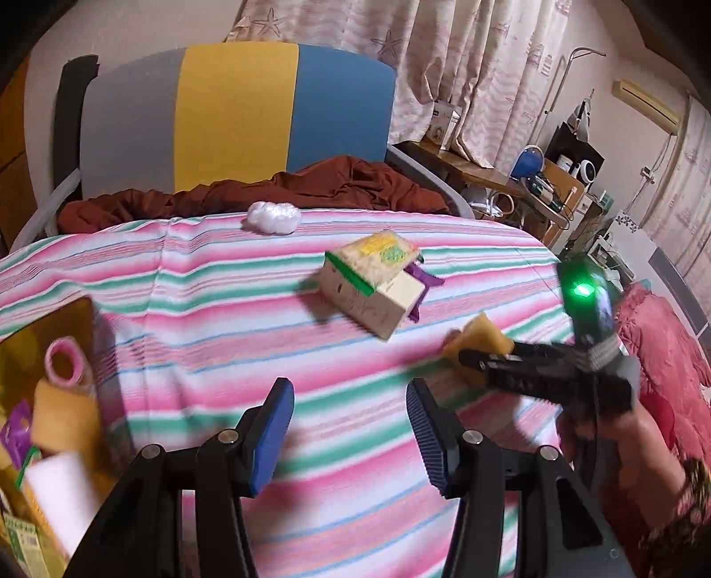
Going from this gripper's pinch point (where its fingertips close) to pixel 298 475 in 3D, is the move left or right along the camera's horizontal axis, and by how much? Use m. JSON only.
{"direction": "left", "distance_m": 0.036}

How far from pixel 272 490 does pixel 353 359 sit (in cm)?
13.8

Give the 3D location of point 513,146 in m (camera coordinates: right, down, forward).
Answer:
(1.003, -1.002, 1.221)

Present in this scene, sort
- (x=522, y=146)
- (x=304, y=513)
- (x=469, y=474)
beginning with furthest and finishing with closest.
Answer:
(x=522, y=146), (x=304, y=513), (x=469, y=474)

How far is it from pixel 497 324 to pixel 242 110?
2.867 ft

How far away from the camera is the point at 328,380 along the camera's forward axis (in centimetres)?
23.3

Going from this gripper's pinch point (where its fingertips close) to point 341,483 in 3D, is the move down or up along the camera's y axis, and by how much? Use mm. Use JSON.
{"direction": "down", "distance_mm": 91}

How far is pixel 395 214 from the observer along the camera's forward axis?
1.587 ft

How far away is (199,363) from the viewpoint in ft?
0.692

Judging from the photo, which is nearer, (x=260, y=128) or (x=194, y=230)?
(x=194, y=230)

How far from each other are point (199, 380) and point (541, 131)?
240.7cm

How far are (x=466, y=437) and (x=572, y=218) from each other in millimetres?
2146

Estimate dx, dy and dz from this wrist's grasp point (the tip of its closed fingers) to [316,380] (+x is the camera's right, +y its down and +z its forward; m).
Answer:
(-0.028, 0.025, 0.099)

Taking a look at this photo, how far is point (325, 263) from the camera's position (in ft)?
0.900

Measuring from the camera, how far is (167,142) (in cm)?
58.2

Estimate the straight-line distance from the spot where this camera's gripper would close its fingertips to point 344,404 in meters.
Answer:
0.100

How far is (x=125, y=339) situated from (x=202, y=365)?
0.293 ft

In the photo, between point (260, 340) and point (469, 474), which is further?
point (260, 340)

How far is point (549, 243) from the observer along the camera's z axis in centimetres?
169.6

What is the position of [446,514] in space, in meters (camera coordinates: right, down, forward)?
(0.079, 0.164, 0.166)

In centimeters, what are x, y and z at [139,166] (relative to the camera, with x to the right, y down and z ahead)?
(-66.0, -45.5, 58.0)

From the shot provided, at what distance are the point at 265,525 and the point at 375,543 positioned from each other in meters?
0.079

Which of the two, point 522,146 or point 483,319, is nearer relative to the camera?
point 483,319

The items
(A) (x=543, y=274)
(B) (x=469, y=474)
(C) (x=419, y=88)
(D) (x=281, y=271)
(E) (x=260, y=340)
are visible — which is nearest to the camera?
(B) (x=469, y=474)

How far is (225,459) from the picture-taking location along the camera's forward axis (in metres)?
0.064

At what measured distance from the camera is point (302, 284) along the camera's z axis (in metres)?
0.306

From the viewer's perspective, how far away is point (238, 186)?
1.245 ft
